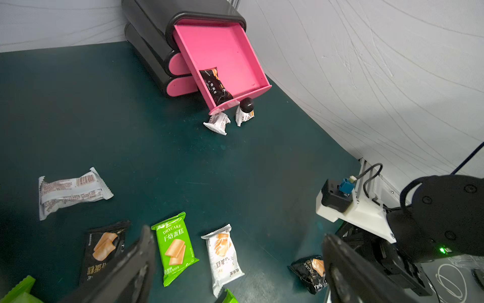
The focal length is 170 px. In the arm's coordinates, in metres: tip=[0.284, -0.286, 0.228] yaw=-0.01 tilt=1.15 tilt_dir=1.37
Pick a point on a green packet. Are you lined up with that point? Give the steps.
Green packet: pixel (177, 254)
Spot straight below the gripper: (185, 267)
Error right in the image ≈ -0.015 m
Error up in the image ≈ 0.015 m
Image right, in the arm's axes = (cos(yaw), sin(yaw)) = (cos(-0.01), sin(-0.01)) = (1.000, -0.010)
Image up, in the arm's axes = (-sin(yaw), cos(yaw)) = (0.010, 1.000)
Move = error right × image right + error up × image up = -0.015 × (1.000, -0.010) + 0.015 × (0.010, 1.000) = (-0.015, 0.015) m
Goal = tip + move = (0.284, -0.286) + (-0.015, 0.015) = (0.269, -0.271) m
Distance to move = √((-0.015)² + 0.015²) = 0.021 m
Lined up (within 0.02 m)? 0.021 ≥ 0.02, so no
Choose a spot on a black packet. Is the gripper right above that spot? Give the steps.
Black packet: pixel (93, 265)
Spot straight below the gripper: (185, 267)
Error right in the image ≈ -0.113 m
Error up in the image ≈ -0.001 m
Image right, in the arm's axes = (cos(yaw), sin(yaw)) = (cos(-0.01), sin(-0.01)) = (1.000, -0.010)
Image up, in the arm's axes = (-sin(yaw), cos(yaw)) = (0.010, 1.000)
Move = error right × image right + error up × image up = -0.113 × (1.000, -0.010) + (-0.001) × (0.010, 1.000) = (-0.113, 0.000) m
Goal = tip + move = (0.284, -0.286) + (-0.113, 0.000) = (0.171, -0.286) m
Distance to move = √((-0.113)² + 0.000²) = 0.113 m
Lined up (within 0.02 m)? 0.113 ≥ 0.02, so no
